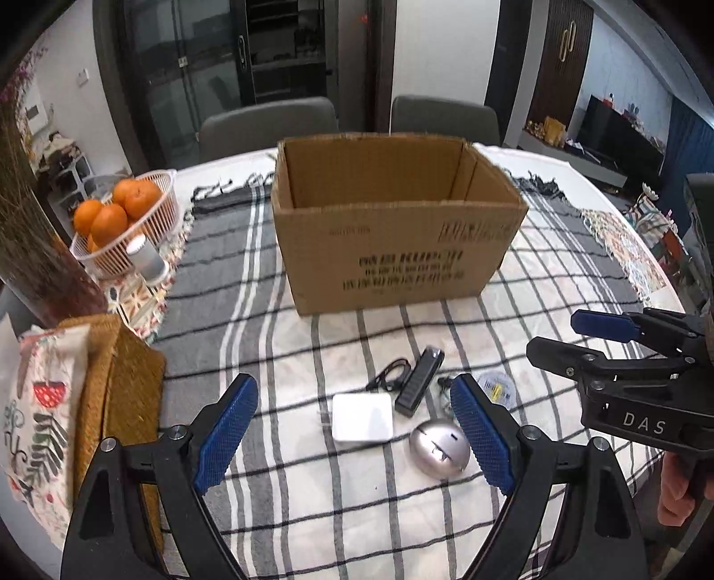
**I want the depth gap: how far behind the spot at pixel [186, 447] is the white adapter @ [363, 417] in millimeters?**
About 163 mm further away.

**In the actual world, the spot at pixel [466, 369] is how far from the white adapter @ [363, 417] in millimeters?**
127 mm

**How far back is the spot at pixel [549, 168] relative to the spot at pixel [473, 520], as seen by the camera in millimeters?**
The gap is 436 mm.

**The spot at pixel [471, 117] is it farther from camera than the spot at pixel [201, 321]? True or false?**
True

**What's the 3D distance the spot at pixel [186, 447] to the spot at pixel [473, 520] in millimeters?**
Estimated: 261 mm.

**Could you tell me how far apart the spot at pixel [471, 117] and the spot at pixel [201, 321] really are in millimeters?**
They're about 871 mm apart.

